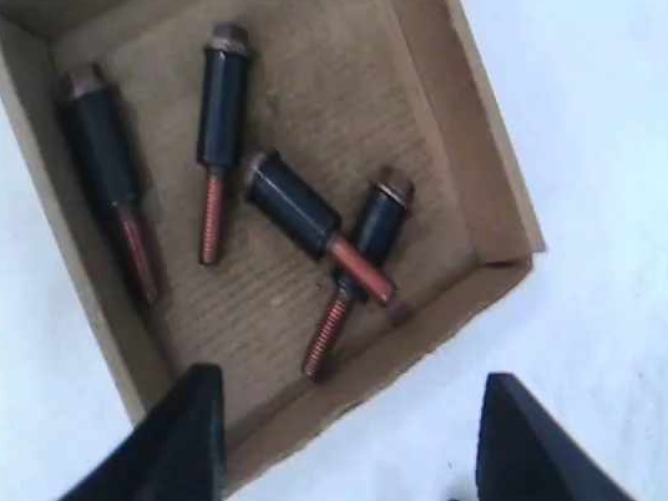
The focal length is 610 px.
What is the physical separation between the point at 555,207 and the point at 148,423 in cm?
21.5

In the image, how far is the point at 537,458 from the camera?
0.312 feet

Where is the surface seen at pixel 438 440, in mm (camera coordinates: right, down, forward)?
(44, 81, 264)

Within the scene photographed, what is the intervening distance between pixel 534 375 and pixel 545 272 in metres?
0.04

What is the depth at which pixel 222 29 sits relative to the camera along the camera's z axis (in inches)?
9.55

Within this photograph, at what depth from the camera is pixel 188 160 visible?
24.7cm

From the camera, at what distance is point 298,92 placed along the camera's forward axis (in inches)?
9.93

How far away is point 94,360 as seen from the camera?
0.24 metres

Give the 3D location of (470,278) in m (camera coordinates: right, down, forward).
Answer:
(0.058, 0.012, 0.263)

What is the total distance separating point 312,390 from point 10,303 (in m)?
0.12

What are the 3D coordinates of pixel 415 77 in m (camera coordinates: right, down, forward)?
(0.035, -0.073, 0.259)

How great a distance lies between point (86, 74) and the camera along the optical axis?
9.32 inches

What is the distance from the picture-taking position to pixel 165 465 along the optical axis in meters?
0.09

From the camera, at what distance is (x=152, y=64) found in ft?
0.81

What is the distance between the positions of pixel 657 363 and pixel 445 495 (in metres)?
0.11

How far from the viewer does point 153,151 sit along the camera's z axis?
0.808ft

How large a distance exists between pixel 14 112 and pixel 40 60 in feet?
0.11

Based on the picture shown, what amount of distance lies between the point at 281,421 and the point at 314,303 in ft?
0.16
